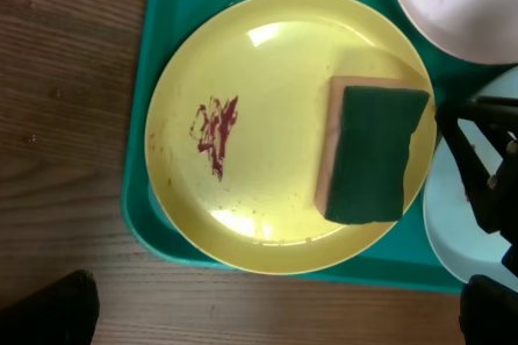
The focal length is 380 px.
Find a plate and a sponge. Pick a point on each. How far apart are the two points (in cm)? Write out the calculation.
Plate: at (236, 116), depth: about 24.4 cm
Sponge: at (375, 107), depth: about 22.4 cm
Gap in the image plane: about 8.5 cm
Depth gap = 24.4 - 22.4 = 2.0 cm
Distance = sqrt(gap in the image plane^2 + depth gap^2) = sqrt(8.5^2 + 2.0^2) = 8.7 cm
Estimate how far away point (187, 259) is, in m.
0.259
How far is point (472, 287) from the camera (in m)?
0.091
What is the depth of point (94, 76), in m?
0.224
